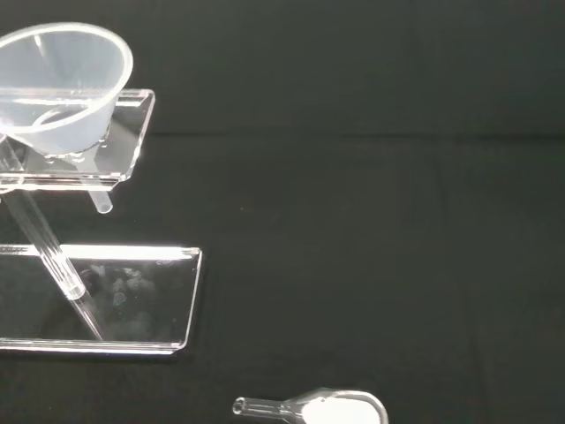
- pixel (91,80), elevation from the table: 0.205m.
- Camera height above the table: 0.387m.
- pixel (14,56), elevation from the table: 0.218m.
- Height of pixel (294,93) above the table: 0.000m.
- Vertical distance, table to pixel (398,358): 0.000m.
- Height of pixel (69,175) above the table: 0.181m.
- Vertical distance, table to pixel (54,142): 0.196m.
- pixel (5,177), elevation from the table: 0.180m.
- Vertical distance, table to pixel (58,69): 0.208m.
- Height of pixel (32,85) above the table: 0.205m.
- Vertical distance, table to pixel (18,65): 0.214m.
